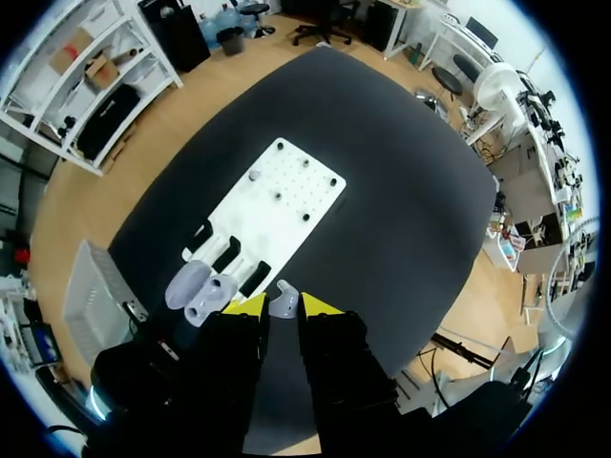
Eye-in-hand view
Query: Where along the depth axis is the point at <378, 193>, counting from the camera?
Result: 35 centimetres
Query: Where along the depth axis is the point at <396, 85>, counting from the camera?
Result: 40 centimetres
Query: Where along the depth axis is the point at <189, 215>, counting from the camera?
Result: 36 centimetres
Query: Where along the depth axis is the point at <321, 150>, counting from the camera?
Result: 37 centimetres
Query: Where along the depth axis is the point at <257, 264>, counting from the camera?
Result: 33 centimetres
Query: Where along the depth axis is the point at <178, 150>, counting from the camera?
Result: 124 centimetres
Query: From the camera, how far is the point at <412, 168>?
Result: 36 centimetres
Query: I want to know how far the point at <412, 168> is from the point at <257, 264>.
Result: 36 centimetres
